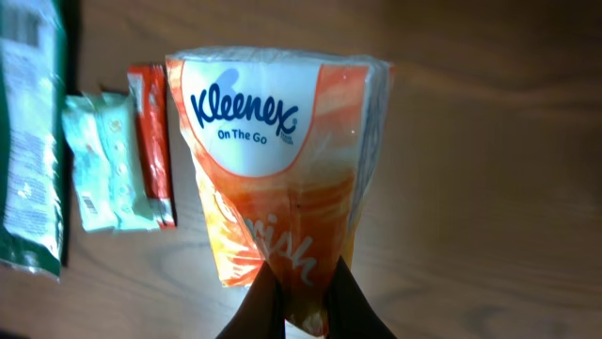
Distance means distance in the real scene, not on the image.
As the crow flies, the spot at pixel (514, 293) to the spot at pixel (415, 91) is 9 inches.
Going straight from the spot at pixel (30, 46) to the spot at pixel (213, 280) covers 11 inches.
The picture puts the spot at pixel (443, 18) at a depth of 10 inches.
